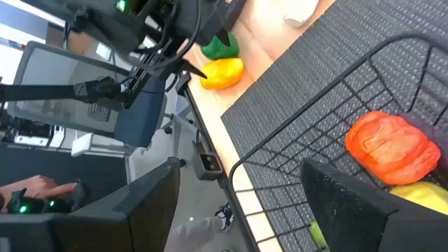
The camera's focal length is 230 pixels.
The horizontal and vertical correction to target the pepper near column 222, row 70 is nine millimetres to the left and five millimetres up.
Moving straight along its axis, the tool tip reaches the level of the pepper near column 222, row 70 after three hundred fifty-three millimetres.
